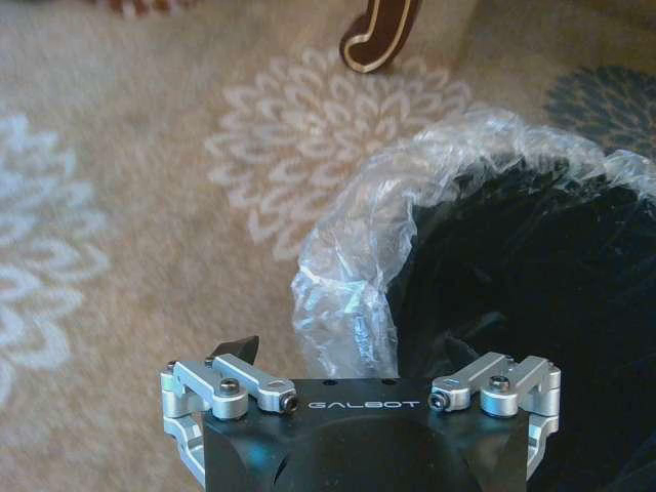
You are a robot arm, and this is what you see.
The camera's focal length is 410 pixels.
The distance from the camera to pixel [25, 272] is 42.0 centimetres.
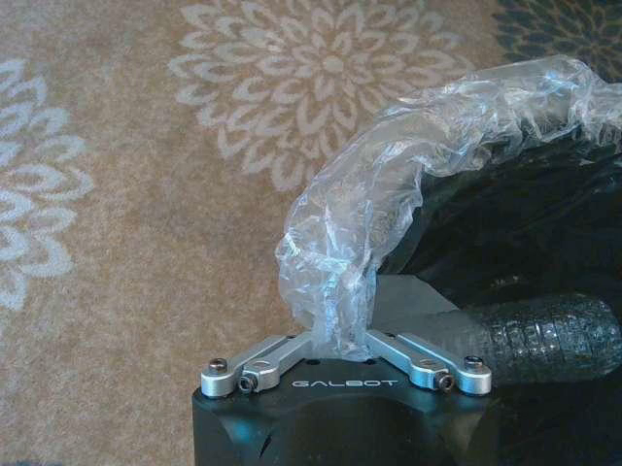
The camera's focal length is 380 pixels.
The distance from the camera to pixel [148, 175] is 47.3 centimetres.
